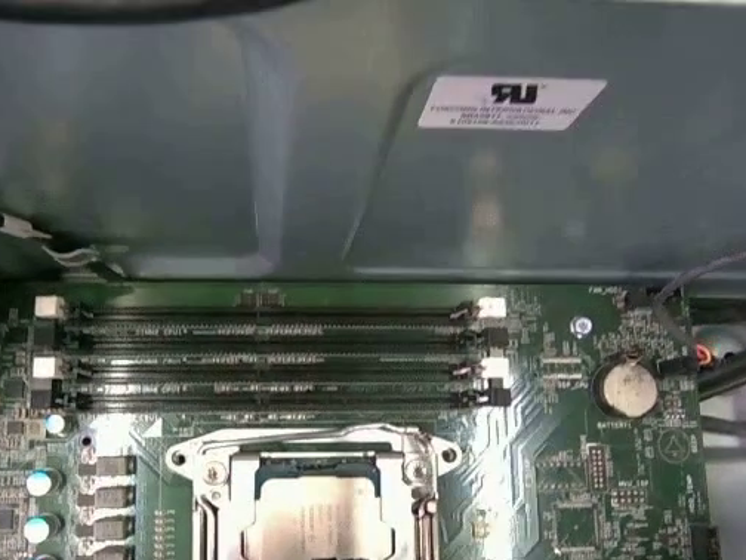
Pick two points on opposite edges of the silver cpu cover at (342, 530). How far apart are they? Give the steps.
Real size ≈ 8.3 cm
Endpoints: (192, 529), (438, 531)
Apparent size = √((438 − 192)² + (531 − 529)²) = 246 px
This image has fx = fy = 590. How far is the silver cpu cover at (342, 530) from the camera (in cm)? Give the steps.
Depth = focal length × real size / apparent size = 590 × 8.3 / 246 = 19.9 cm
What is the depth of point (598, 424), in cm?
21.3
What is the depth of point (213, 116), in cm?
11.6
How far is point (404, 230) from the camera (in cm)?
17.1
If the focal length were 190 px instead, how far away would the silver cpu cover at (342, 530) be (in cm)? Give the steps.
Depth = focal length × real size / apparent size = 190 × 8.3 / 246 = 6.4 cm
